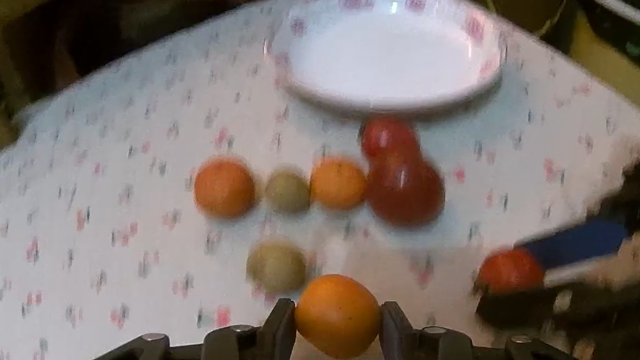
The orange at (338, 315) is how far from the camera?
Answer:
It's 14.0 cm away.
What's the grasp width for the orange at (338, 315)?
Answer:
Just about 3.2 cm.
